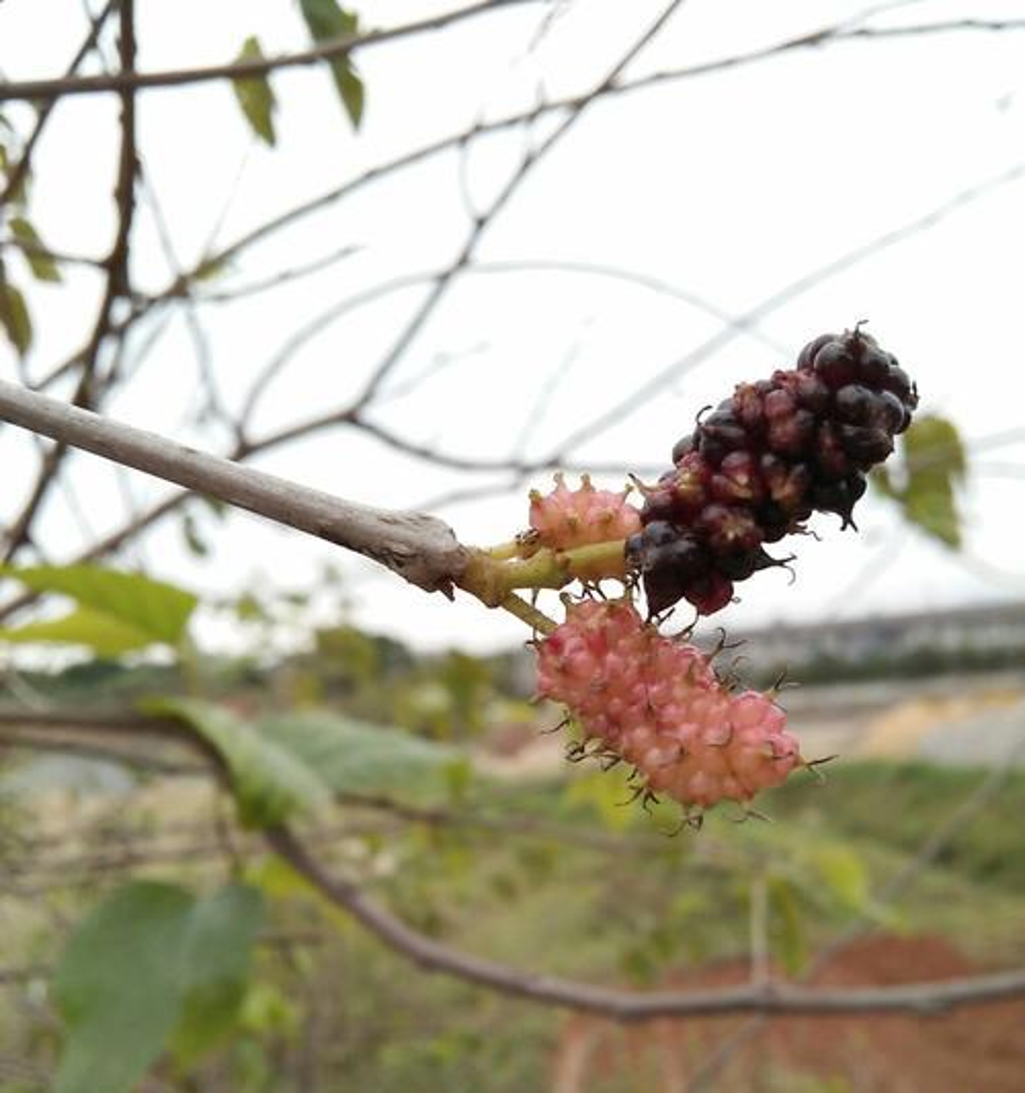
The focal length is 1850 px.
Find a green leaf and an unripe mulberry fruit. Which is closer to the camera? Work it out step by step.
Green leaf: at (359, 753), depth ≈ 30.4 cm
Unripe mulberry fruit: at (769, 468), depth ≈ 13.7 cm
Depths: 13.7 < 30.4
Closer: unripe mulberry fruit
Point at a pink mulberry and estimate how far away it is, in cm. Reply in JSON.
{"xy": [663, 708], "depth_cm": 14.2}
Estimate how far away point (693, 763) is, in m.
0.141
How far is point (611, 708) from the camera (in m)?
0.143
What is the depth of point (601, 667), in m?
0.142
